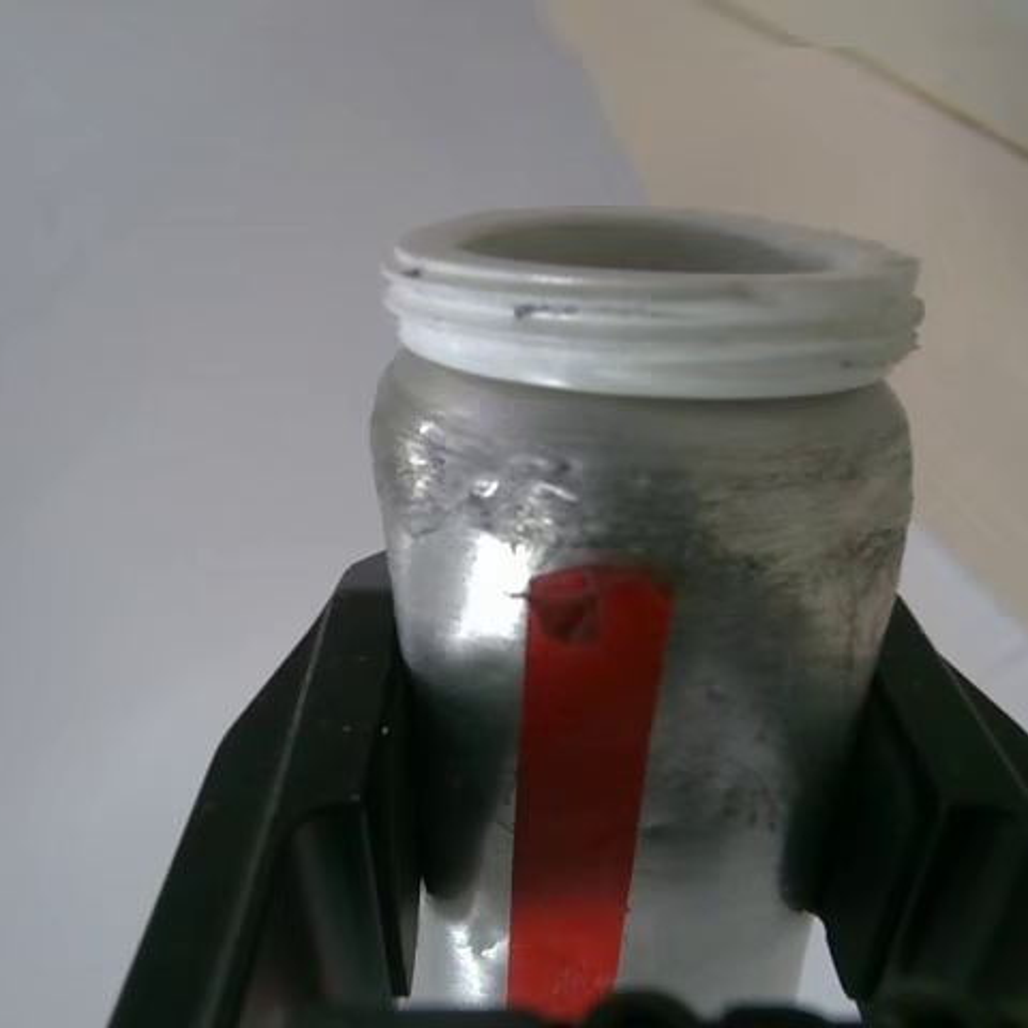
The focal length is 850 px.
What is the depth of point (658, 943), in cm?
6.9
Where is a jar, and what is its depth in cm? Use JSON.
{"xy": [632, 645], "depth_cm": 5.8}
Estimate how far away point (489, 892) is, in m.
0.070
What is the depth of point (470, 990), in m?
0.076
